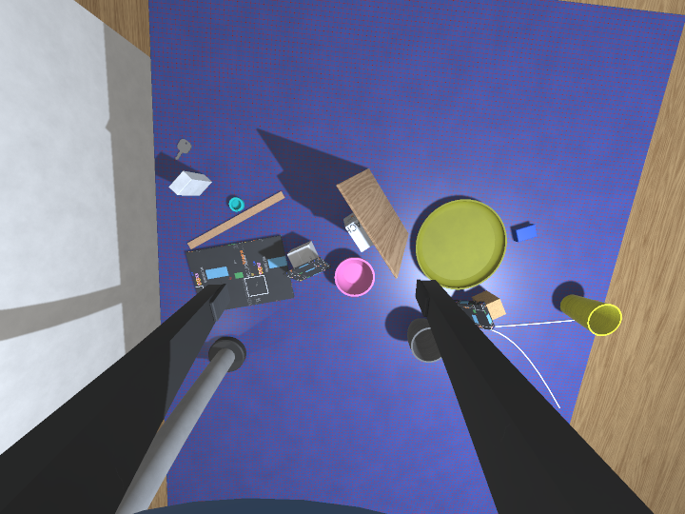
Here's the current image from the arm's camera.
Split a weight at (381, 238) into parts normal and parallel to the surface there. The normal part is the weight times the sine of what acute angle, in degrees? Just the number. 21
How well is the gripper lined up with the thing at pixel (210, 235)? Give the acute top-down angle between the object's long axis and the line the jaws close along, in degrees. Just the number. 27
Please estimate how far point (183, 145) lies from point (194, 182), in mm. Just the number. 120
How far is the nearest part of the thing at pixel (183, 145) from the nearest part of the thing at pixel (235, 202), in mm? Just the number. 137
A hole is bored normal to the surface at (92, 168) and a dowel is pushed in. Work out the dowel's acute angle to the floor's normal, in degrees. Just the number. 90
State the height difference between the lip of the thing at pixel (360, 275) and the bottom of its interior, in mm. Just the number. 38
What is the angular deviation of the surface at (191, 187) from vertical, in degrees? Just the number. 1
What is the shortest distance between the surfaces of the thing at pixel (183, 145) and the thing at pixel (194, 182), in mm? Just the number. 57
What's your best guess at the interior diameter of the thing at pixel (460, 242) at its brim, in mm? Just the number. 206
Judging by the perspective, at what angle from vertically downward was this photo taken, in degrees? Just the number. 12
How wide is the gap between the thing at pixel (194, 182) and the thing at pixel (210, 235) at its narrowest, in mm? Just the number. 79
